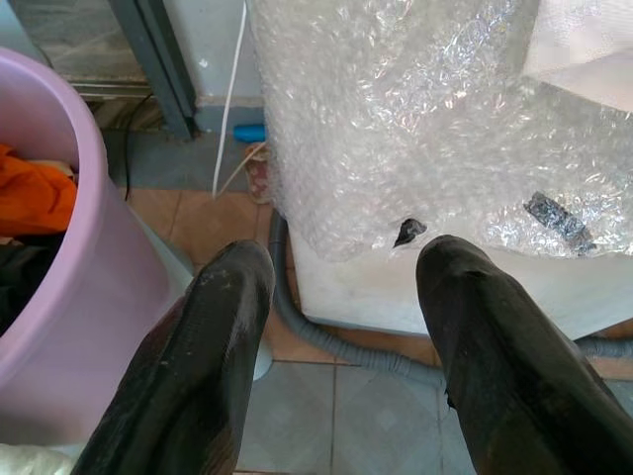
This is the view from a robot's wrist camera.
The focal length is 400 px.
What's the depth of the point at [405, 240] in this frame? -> 31.3 centimeters
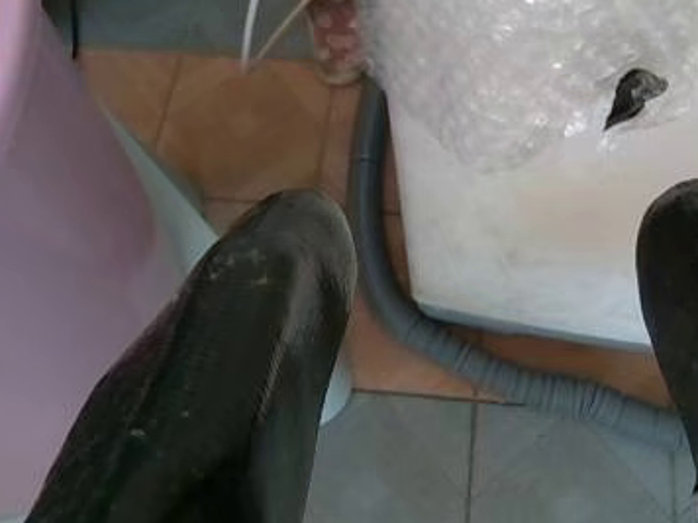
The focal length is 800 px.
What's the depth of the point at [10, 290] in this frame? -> 30.3 centimeters
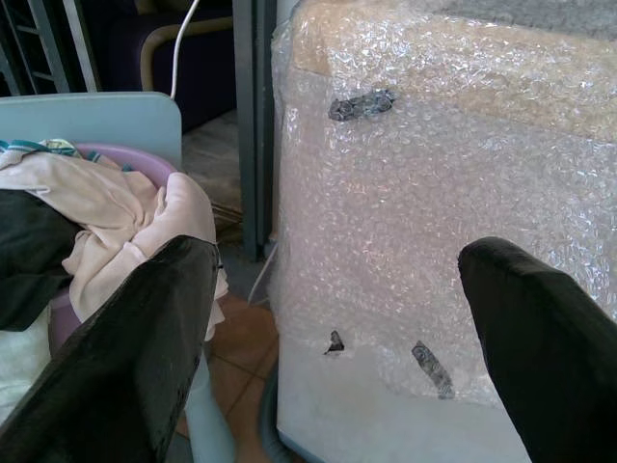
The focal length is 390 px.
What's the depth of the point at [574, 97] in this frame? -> 25.2 centimeters
